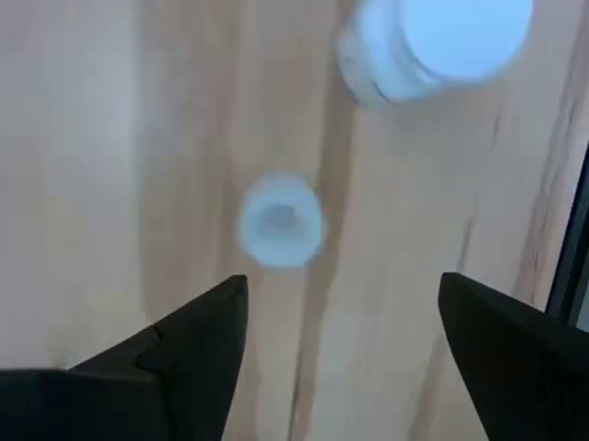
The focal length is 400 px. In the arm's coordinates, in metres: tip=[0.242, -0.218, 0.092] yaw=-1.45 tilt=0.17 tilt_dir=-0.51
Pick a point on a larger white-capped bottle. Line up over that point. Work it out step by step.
Larger white-capped bottle: at (444, 37)
Where the gripper would land: (307, 220)
Offset right in the image ≈ 0.030 m
Offset up in the image ≈ 0.069 m
Image right, in the arm's axes = (cos(yaw), sin(yaw)) = (cos(-1.45), sin(-1.45)) = (0.121, -0.993)
Image up, in the arm's axes = (-sin(yaw), cos(yaw)) = (0.993, 0.121)
Move = offset right · image right + offset up · image up = 0.030 · (0.121, -0.993) + 0.069 · (0.993, 0.121) = (0.072, -0.021) m
Target = tip + move = (0.242, -0.218) + (0.072, -0.021) = (0.314, -0.239) m
Length of the move = √(0.072² + (-0.021)²) = 0.075 m
Lined up already (within 0.02 m)? 0.075 ≥ 0.02, so no
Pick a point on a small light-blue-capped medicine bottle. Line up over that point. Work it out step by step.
Small light-blue-capped medicine bottle: at (277, 219)
Where the gripper would land: (307, 220)
Offset right in the image ≈ -0.017 m
Offset up in the image ≈ 0.012 m
Image right, in the arm's axes = (cos(yaw), sin(yaw)) = (cos(-1.45), sin(-1.45)) = (0.121, -0.993)
Image up, in the arm's axes = (-sin(yaw), cos(yaw)) = (0.993, 0.121)
Move = offset right · image right + offset up · image up = -0.017 · (0.121, -0.993) + 0.012 · (0.993, 0.121) = (0.010, 0.018) m
Target = tip + move = (0.242, -0.218) + (0.010, 0.018) = (0.252, -0.200) m
Length of the move = √(0.010² + 0.018²) = 0.021 m
Lined up already (within 0.02 m)? 0.021 ≥ 0.02, so no
